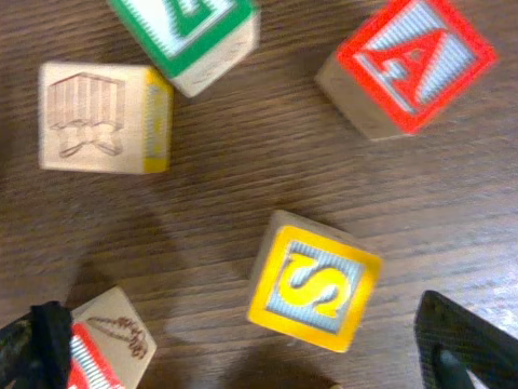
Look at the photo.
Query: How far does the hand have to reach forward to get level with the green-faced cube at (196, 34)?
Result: The green-faced cube at (196, 34): 0.034 m.
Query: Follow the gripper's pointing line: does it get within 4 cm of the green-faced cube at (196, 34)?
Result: no
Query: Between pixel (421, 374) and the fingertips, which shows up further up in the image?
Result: In the image, the fingertips appear further up.
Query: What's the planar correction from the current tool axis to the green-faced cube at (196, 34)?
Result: Move the gripper 0.009 m to the left and 0.070 m up.
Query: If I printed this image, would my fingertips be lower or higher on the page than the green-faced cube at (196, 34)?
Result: The fingertips are lower in the image.
